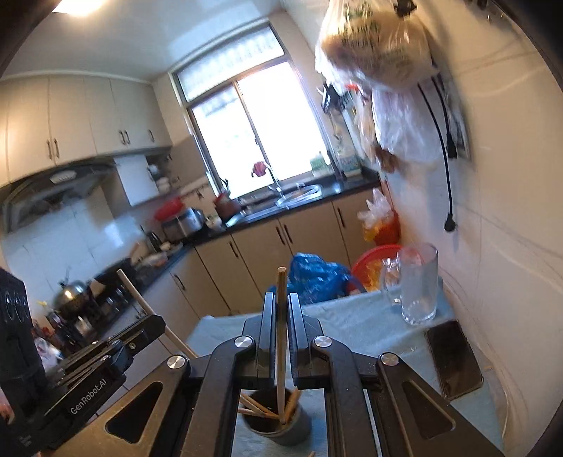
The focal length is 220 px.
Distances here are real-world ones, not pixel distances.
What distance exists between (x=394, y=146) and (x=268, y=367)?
57.6cm

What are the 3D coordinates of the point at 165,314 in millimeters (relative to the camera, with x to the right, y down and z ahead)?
(-700, 451, 1167)

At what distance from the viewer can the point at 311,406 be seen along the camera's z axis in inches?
11.38

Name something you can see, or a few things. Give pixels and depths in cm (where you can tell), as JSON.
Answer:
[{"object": "glass mug", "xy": [419, 284]}, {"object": "dark phone", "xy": [454, 358]}, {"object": "upright chopstick", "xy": [282, 279]}, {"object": "pale blue cloth", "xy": [352, 327], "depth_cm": 43.0}, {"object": "red basket", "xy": [373, 263], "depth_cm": 85.1}]

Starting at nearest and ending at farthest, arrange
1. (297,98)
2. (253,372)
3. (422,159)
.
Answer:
(253,372), (422,159), (297,98)

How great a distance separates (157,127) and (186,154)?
0.432 metres

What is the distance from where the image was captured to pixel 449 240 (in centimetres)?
50.4

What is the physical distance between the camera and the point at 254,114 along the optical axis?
1.732 meters

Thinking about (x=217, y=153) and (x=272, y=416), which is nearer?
(x=272, y=416)

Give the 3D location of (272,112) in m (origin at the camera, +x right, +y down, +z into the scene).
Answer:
(-0.044, -1.181, 1.702)

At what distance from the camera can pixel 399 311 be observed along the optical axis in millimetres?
408

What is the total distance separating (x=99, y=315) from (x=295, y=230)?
1360mm

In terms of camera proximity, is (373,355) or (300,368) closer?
(300,368)

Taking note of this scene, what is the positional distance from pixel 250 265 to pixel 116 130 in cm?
154.4

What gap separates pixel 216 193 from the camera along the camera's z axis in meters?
2.032

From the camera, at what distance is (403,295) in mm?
374

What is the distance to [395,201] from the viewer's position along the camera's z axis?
101.2 cm

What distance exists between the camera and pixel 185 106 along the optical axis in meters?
1.742
